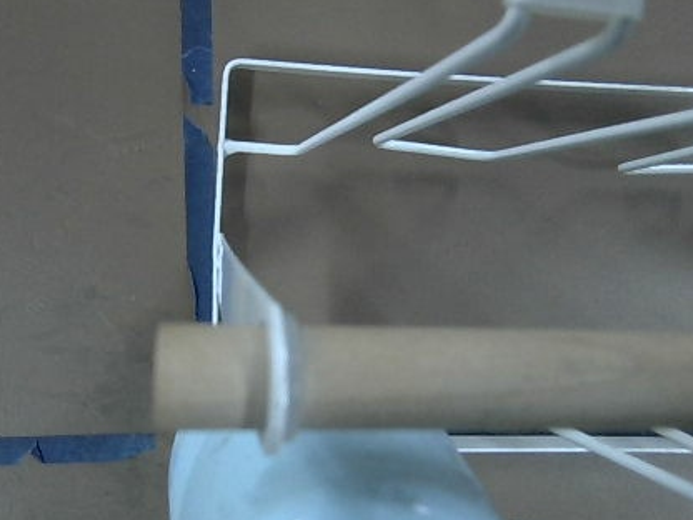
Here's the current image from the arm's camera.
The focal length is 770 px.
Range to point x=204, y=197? The range from the camera to point x=204, y=197 is 26.0 cm.
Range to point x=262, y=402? The range from the camera to point x=262, y=402 is 9.3 cm.
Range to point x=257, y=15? The range from the camera to point x=257, y=15 is 25.7 cm.
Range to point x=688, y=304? The range from the camera to point x=688, y=304 is 29.4 cm.
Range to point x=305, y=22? The range from the camera to point x=305, y=22 is 26.0 cm.
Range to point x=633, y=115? The range from the camera to point x=633, y=115 is 28.2 cm.
